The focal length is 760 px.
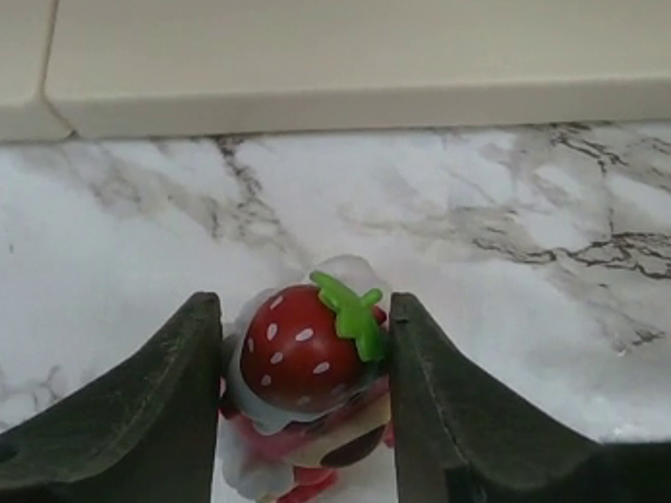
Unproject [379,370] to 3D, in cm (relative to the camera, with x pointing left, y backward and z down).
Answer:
(-0.8, -13.9, 2.1)

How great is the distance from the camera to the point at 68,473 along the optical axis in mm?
70

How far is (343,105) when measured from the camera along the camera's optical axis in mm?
195

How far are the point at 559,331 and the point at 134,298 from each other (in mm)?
113

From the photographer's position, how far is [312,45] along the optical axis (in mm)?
191

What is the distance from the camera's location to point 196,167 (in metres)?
0.215

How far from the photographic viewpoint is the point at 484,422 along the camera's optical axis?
0.085m

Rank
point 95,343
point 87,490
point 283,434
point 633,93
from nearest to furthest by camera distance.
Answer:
point 87,490, point 283,434, point 633,93, point 95,343

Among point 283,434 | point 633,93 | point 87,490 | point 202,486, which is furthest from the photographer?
point 633,93

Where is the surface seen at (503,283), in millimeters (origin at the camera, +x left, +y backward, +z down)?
(-43, -196, 8)

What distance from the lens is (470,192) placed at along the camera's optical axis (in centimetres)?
20.3

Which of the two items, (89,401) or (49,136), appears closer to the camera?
(89,401)

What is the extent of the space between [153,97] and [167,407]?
0.391 feet

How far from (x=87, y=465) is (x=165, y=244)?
142mm

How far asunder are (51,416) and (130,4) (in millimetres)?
142

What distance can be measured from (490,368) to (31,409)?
4.77 inches

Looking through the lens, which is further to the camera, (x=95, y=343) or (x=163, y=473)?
(x=95, y=343)

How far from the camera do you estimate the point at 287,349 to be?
5.14 inches

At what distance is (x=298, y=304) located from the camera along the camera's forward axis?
13.5 cm

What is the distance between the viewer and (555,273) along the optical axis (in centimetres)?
19.5

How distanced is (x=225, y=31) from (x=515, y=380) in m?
0.116

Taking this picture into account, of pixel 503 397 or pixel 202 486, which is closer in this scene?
pixel 503 397

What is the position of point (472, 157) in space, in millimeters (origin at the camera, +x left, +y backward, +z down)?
(-37, -205, -26)
